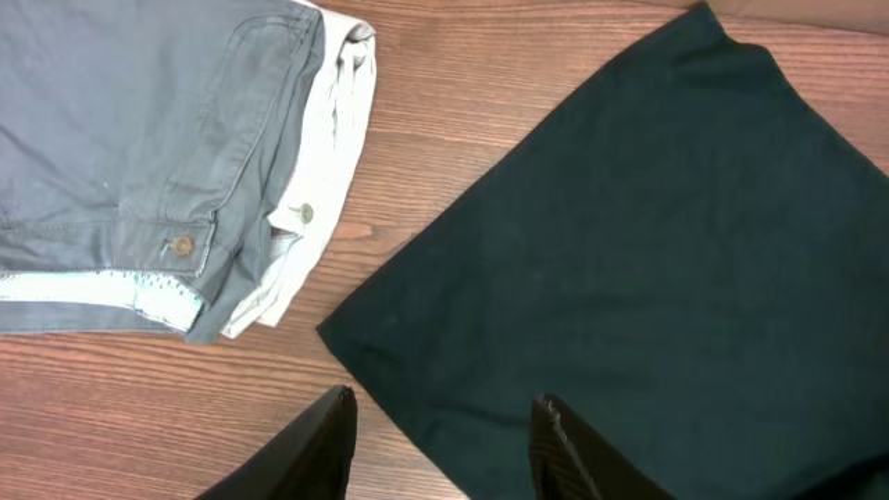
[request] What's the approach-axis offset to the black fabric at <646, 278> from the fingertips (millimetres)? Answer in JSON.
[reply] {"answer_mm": 281}
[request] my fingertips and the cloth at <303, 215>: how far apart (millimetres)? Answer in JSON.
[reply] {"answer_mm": 302}
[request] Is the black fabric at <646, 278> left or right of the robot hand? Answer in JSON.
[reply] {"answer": "right"}
